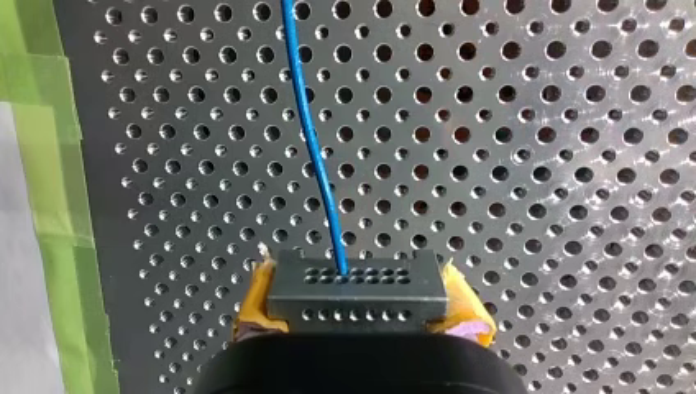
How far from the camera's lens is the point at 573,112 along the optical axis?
0.793 ft

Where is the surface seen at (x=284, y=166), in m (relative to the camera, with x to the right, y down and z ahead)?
(-0.036, -0.024, 0.271)

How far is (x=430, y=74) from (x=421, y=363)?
189 mm

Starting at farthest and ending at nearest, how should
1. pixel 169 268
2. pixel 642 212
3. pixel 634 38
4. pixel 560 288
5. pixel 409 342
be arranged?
pixel 169 268 > pixel 560 288 > pixel 642 212 > pixel 634 38 > pixel 409 342

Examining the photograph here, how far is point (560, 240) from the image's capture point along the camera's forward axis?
0.263 metres

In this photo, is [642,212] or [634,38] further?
[642,212]

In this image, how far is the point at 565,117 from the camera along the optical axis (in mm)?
242

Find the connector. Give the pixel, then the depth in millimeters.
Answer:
(357,284), 110 millimeters

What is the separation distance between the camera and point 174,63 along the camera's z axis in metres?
0.261

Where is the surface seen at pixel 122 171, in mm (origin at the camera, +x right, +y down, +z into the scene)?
(-132, -23, 288)

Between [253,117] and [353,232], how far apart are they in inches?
3.30

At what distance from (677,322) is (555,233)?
3.39 inches

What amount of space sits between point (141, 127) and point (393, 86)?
5.56 inches

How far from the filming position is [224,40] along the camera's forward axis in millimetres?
253

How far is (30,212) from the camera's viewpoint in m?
0.309

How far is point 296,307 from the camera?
107 mm

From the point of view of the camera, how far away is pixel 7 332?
1.156ft

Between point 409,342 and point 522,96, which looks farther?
point 522,96
